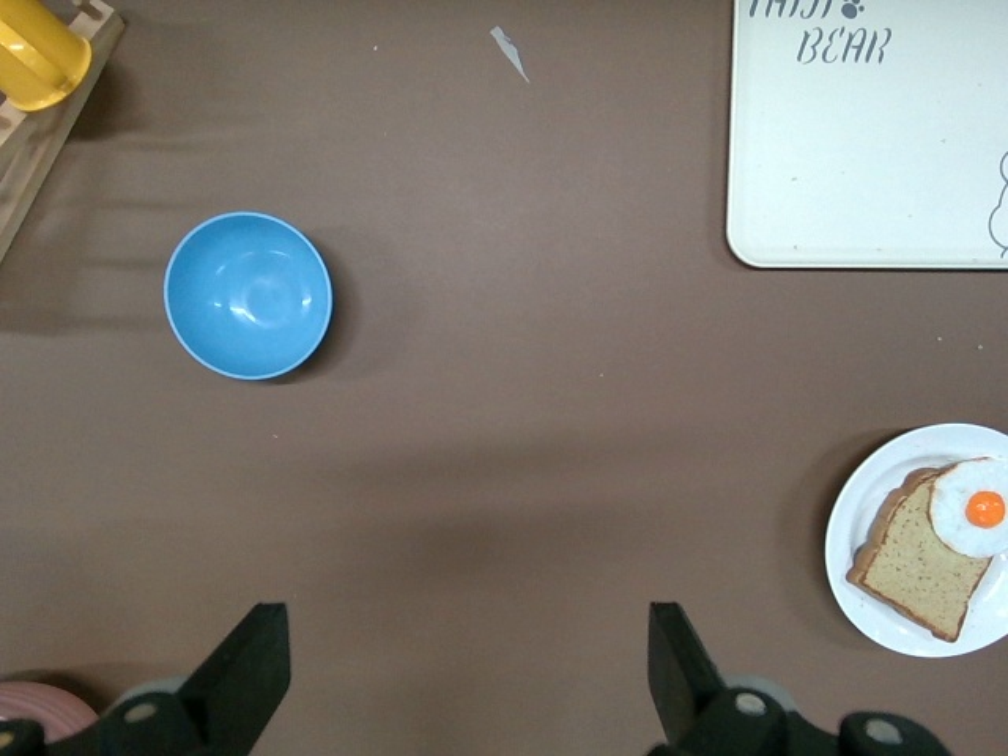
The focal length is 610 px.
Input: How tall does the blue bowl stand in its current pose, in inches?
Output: It's 2.0 in tall.
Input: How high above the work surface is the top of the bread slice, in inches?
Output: Its top is 1.7 in up.
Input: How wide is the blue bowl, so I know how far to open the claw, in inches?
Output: 5.2 in or so.
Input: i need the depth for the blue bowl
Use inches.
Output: It's roughly 20.8 in from the lens.
